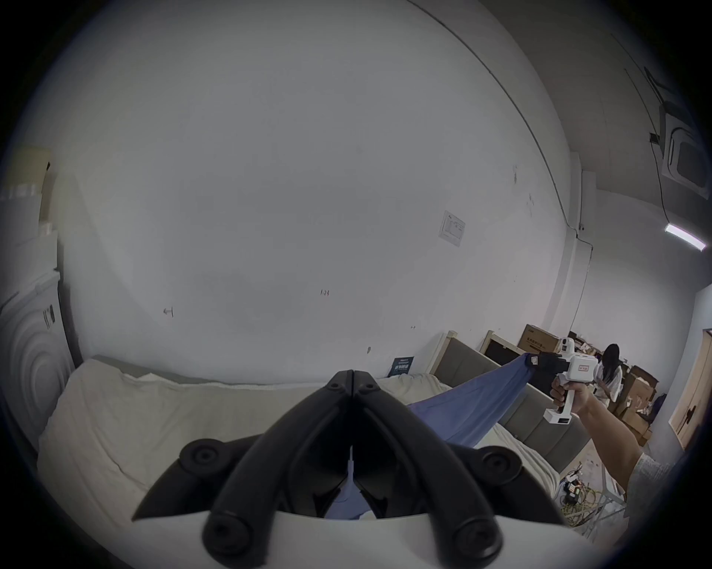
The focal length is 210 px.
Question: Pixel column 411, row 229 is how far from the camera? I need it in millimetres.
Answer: about 1001 mm

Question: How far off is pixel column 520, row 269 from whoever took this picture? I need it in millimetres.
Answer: about 1822 mm

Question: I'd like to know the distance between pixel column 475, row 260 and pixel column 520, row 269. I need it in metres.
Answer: about 1.041 m

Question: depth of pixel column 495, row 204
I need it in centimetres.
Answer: about 130.3 cm

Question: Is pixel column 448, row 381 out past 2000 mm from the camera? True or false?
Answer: false

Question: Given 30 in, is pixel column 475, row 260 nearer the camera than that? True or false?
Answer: false

